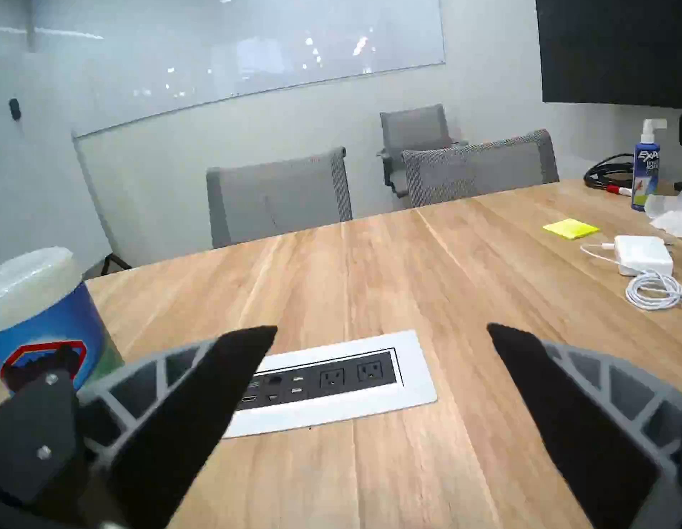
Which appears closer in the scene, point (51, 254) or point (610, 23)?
point (51, 254)

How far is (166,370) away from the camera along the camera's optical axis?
0.259ft

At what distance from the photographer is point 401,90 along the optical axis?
2.34 meters

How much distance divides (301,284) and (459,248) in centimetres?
29.8

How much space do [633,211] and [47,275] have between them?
915 mm

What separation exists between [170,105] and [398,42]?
164.9 cm

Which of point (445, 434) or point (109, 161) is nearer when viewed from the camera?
point (445, 434)

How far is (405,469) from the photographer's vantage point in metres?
0.28

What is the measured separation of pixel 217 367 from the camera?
86 millimetres

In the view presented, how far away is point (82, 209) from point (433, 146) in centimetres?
249.7

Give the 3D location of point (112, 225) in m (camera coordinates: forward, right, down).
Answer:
(2.642, -1.781, -0.285)

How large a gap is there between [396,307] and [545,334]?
0.655ft

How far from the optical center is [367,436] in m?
0.32

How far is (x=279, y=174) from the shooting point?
102.8cm

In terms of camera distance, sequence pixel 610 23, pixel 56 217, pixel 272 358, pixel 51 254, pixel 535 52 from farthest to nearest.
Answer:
1. pixel 56 217
2. pixel 535 52
3. pixel 610 23
4. pixel 272 358
5. pixel 51 254

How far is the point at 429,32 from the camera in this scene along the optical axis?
2.18 m

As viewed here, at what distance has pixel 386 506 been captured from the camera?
25.3cm

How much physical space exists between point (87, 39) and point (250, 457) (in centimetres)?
302.0

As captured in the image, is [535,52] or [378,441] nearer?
[378,441]

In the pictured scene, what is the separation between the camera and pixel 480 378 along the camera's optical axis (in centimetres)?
34.4

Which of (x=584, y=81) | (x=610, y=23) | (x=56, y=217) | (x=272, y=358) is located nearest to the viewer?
(x=272, y=358)

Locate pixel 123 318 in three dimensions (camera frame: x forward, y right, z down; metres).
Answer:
(0.639, -0.403, 0.101)

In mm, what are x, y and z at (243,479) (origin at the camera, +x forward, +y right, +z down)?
(300, -88, 188)
